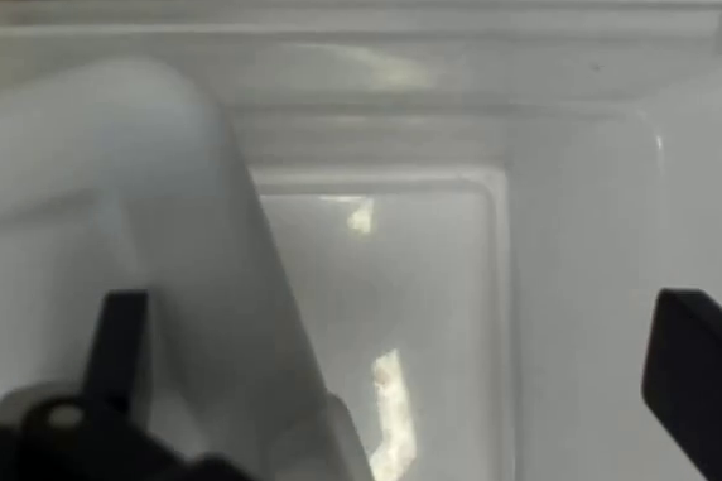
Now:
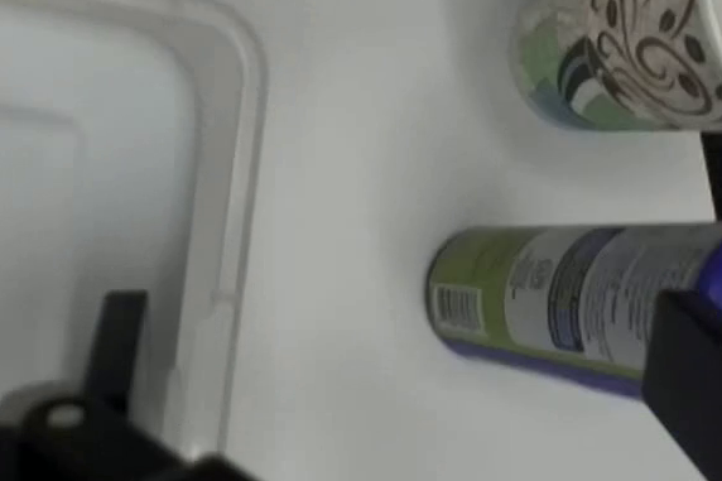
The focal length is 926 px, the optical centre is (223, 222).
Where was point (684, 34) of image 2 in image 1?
out of view
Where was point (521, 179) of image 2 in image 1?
out of view
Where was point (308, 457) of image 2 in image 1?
out of view
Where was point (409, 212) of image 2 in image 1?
out of view
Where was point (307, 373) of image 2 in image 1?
out of view
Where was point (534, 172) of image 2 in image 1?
out of view
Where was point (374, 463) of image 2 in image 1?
out of view
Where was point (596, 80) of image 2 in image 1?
out of view
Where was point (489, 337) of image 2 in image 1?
out of view
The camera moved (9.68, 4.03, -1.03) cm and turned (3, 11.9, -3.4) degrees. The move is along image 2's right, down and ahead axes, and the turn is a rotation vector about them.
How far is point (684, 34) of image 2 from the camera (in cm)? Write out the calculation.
Same point in image 1: out of view, so can't triangulate
Depth by eye ≈ 25.6 cm
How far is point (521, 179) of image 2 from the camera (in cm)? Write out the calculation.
Same point in image 1: out of view, so can't triangulate
Depth by eye ≈ 35.6 cm
